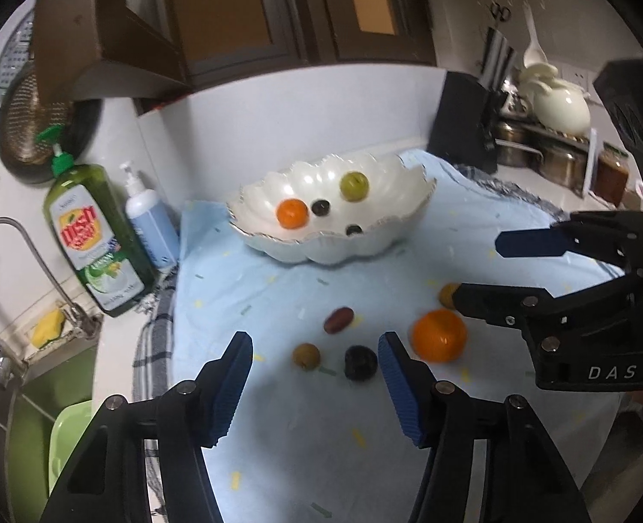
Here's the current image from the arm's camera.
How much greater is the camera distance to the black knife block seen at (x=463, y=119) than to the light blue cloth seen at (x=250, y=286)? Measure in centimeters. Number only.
12.8
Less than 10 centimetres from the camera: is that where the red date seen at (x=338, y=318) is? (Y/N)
N
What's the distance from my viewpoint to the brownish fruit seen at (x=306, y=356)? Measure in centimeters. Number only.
20.2
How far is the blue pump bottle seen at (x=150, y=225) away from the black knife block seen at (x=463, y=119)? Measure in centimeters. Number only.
60.3
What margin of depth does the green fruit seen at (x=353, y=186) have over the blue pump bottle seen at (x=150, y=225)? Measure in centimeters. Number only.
8.3
